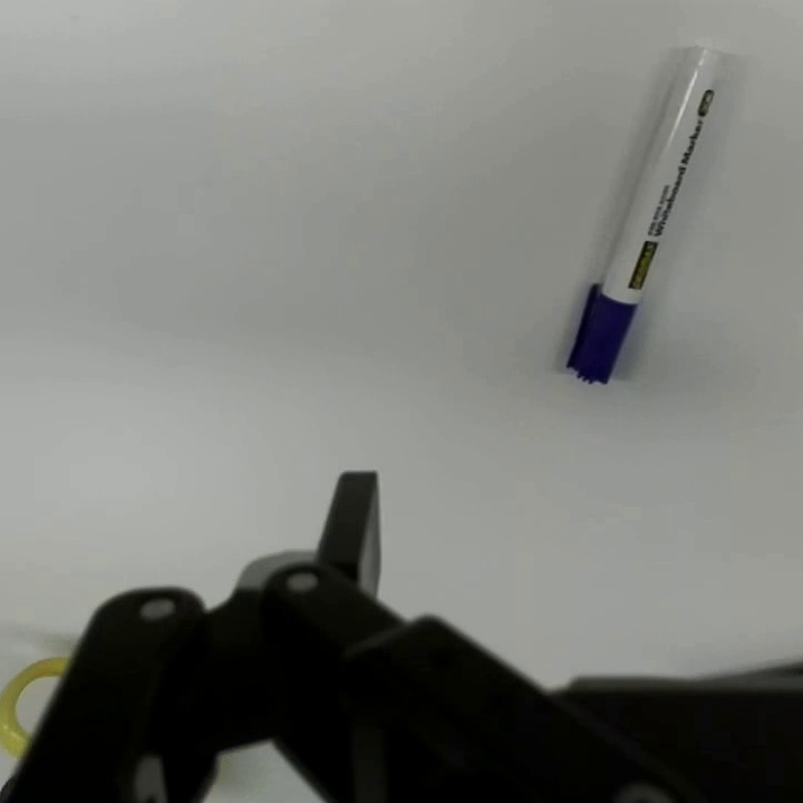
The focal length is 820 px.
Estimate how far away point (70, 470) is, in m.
0.421
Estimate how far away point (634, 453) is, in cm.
36.8
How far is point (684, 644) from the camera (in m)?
0.410
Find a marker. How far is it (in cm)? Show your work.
Pixel: (650, 224)
Edge pixels: (585, 381), (716, 51)
Apparent size = √((716 − 585)² + (381 − 51)²) = 355 px
Physical size ≈ 13.1 cm
Depth = focal length × physical size ÷ apparent size = 820 × 13.1 ÷ 355 = 30.3 cm
